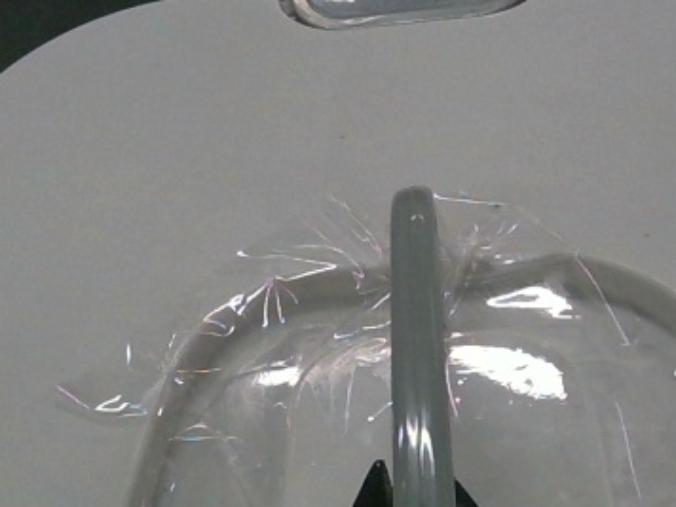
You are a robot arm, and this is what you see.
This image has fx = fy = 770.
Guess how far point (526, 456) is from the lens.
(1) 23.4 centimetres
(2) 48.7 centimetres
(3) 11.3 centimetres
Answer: 3
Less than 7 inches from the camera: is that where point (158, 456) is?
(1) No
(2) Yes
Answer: 2
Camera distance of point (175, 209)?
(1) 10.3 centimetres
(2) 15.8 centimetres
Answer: 2
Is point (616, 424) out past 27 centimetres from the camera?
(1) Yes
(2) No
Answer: 2
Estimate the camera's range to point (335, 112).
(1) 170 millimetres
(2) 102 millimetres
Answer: 1
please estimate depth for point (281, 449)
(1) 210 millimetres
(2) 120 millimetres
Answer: 2
